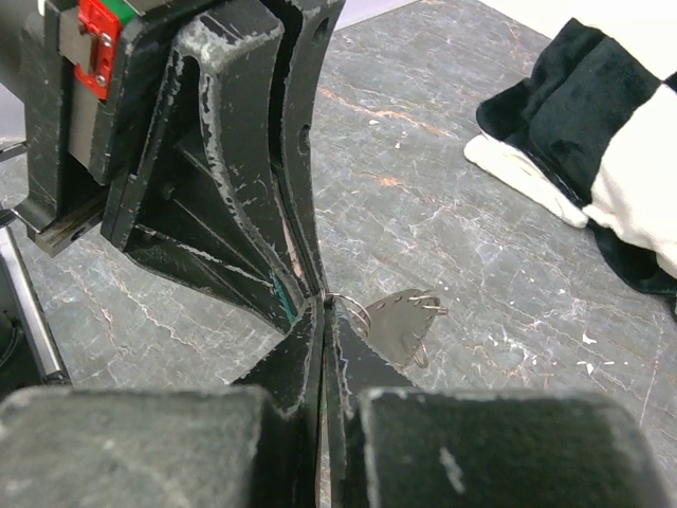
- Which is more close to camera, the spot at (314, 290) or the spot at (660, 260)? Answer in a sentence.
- The spot at (314, 290) is in front.
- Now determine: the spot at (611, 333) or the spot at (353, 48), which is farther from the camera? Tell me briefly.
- The spot at (353, 48), I'd say.
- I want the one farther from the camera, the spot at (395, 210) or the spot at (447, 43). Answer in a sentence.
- The farther one is the spot at (447, 43).
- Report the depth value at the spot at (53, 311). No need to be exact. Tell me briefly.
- Roughly 376 millimeters.
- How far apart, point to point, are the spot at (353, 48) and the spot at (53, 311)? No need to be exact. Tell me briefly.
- About 482 millimeters.
